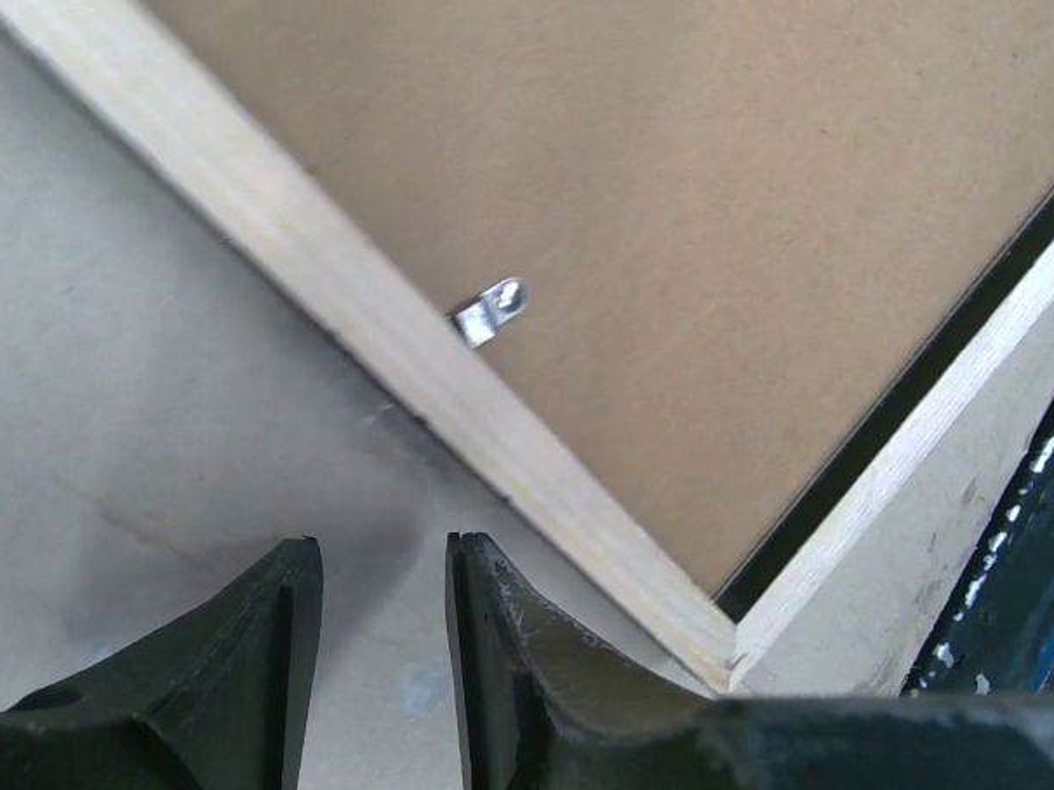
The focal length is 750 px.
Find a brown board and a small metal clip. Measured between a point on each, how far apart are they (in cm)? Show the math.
Brown board: at (748, 174), depth: about 16.0 cm
Small metal clip: at (498, 305), depth: about 14.2 cm
Gap across the image: about 6.4 cm
Depth gap = 16.0 - 14.2 = 1.8 cm
Total distance = sqrt(gap across the image^2 + depth gap^2) = sqrt(6.4^2 + 1.8^2) = 6.6 cm
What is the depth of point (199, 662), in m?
0.083
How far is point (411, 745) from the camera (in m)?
0.175
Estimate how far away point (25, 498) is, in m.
0.127
